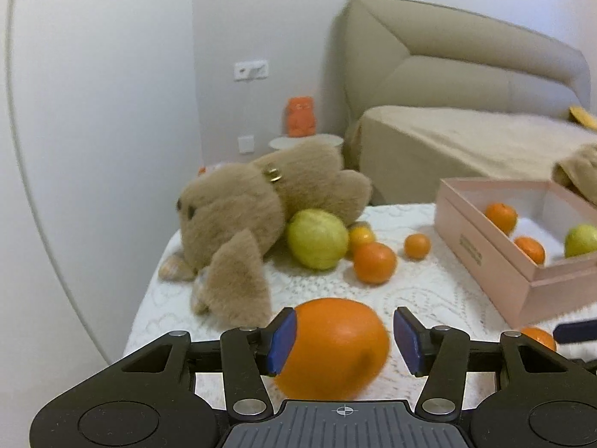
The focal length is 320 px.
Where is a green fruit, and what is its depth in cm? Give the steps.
Position in the image: (317, 239)
Opposite edges: (292, 218), (341, 259)
Span in pixels = sqrt((341 - 292)^2 + (259 - 218)^2) = 64 px
Physical span ≈ 6.4 cm
Distance from the camera = focal length * physical span / span in pixels = 320 * 6.4 / 64 = 32.0 cm
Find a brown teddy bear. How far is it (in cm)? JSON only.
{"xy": [257, 219], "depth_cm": 29.1}
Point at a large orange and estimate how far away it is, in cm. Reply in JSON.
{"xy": [332, 348], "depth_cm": 15.5}
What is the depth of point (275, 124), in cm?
154.2
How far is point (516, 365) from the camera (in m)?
0.069
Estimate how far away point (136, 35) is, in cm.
60.8
